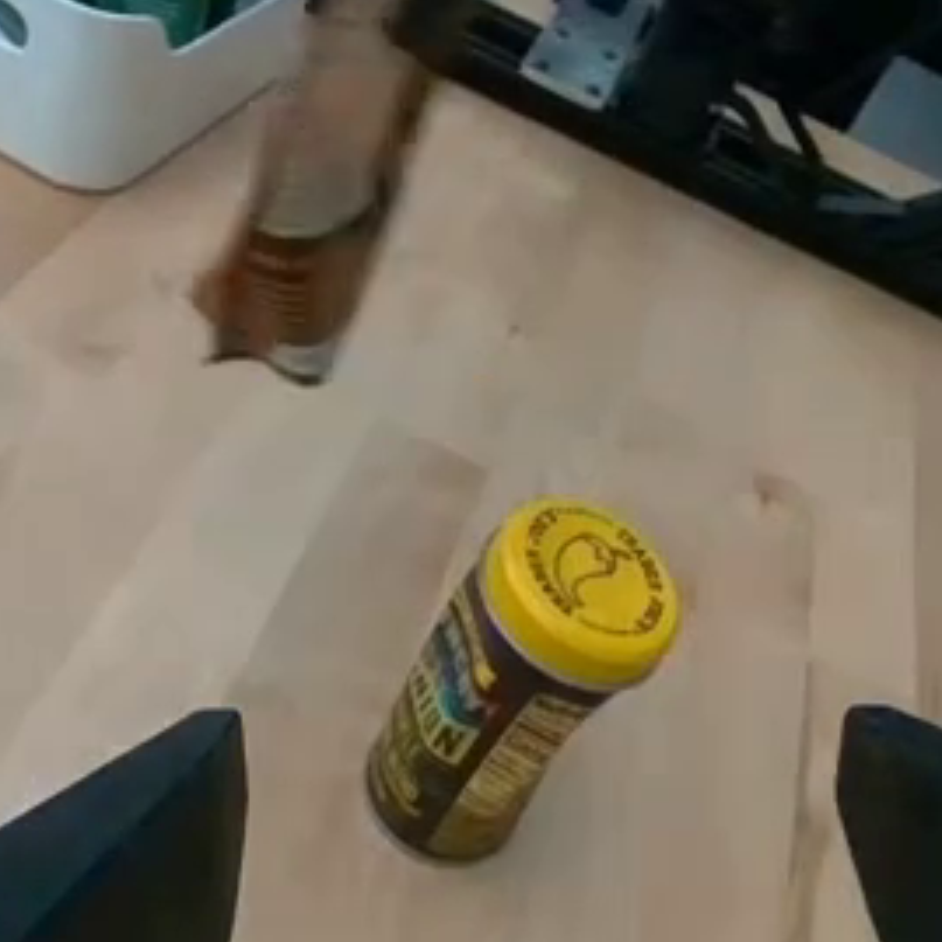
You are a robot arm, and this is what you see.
To crop the yellow-lidded jar near <520, 677> out of the photo while keeping the orange-brown foil packet near <295, 218>, which edge should you trim from: bottom or top? Format: JSON
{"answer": "bottom"}
Does a tool sliding straight from the yellow-lidded jar near <520, 677> to the orange-brown foil packet near <295, 218> move toward the image's right edge? Format: JSON
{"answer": "no"}
A tool is carried from the yellow-lidded jar near <520, 677> straight over to the orange-brown foil packet near <295, 218>. Does it head right or left in the picture? Format: JSON
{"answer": "left"}
Tearing strips off a print of this image starting at its top, which of the orange-brown foil packet near <295, 218> or the yellow-lidded jar near <520, 677> is torn away first? Format: JSON
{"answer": "the orange-brown foil packet"}
